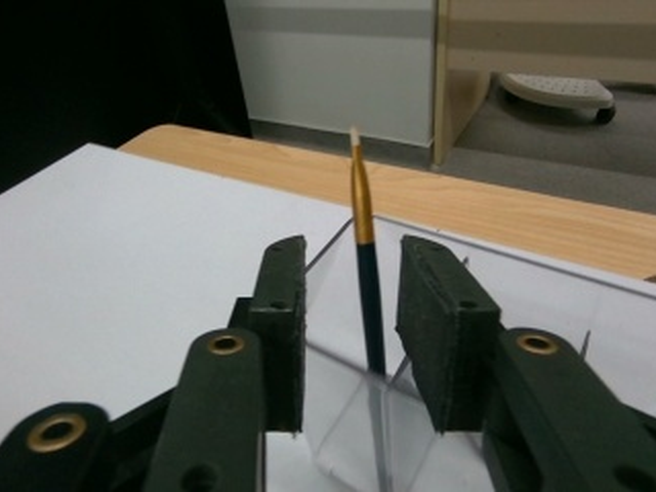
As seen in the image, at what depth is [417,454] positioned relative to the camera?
132 millimetres

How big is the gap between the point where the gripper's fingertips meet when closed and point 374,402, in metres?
0.042

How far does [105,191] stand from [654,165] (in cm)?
151.7

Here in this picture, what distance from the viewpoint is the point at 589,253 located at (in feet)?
0.999

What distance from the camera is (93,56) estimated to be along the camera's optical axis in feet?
3.630

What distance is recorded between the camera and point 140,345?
0.263 meters

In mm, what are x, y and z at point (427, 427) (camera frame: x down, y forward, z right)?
(48, 118, 26)

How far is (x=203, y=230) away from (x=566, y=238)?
0.872 feet

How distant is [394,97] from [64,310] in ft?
4.141

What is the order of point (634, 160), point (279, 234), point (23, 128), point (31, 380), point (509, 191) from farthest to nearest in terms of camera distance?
point (634, 160)
point (23, 128)
point (509, 191)
point (279, 234)
point (31, 380)

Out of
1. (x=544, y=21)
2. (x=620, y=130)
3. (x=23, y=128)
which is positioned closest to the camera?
(x=23, y=128)

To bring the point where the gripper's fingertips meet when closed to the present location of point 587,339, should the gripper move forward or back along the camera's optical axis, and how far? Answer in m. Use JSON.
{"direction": "forward", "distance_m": 0.032}

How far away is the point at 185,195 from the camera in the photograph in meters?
0.383

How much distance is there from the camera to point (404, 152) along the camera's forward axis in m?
1.498

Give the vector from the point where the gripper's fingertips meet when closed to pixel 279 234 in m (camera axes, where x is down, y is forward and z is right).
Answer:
(-0.015, 0.215, -0.041)

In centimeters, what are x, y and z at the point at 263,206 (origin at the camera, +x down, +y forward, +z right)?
(-3.2, 35.9, -5.2)

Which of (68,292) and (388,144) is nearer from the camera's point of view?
(68,292)

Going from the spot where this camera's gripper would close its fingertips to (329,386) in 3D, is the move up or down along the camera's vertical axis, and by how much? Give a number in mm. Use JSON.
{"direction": "down", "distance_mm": 37}

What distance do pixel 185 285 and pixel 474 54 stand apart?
3.870ft

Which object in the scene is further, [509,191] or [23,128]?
[23,128]

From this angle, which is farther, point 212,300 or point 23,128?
point 23,128

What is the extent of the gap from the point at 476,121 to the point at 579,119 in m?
0.345

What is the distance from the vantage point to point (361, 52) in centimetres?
133.8

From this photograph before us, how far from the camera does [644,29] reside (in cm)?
102.0

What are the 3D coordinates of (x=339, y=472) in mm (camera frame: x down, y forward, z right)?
(97, 190, 5)

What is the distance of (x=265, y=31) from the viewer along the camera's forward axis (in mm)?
1443

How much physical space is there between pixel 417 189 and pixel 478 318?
0.319 m
